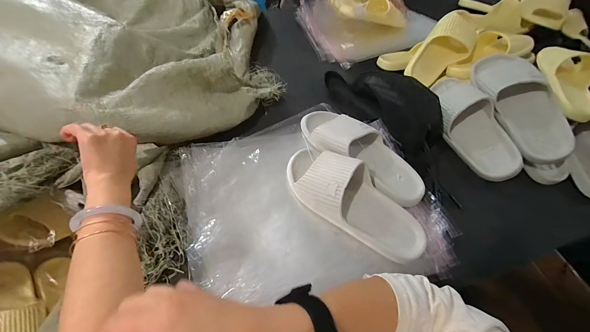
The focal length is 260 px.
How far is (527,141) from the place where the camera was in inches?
20.65

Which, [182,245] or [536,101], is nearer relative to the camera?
[182,245]

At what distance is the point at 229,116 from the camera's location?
1.807 feet

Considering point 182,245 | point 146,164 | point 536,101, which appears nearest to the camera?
point 182,245

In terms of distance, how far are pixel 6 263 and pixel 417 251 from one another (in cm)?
81.3

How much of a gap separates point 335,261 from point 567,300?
0.98 m

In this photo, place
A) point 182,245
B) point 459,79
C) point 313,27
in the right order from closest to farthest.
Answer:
point 182,245, point 459,79, point 313,27

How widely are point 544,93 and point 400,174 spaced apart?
347 millimetres

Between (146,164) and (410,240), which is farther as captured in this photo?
(146,164)

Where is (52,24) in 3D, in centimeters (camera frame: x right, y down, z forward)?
(-53.8, -31.4, 56.8)

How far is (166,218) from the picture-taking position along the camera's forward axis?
0.45 metres

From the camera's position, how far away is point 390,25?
81.9 centimetres

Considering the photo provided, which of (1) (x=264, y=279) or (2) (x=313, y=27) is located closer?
(1) (x=264, y=279)

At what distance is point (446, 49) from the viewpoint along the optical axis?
67.7cm

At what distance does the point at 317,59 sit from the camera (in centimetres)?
76.7

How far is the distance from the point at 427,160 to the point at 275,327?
48.2 cm

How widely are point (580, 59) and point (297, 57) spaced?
0.70 meters

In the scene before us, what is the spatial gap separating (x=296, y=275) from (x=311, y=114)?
0.34m

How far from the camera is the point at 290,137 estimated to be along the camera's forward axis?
549 millimetres

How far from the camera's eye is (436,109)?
0.58 m

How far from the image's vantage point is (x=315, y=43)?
0.82 metres

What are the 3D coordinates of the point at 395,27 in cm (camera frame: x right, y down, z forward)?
(32.1, -44.3, 81.8)

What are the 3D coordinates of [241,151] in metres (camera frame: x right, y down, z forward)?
(-0.107, -0.030, 0.513)
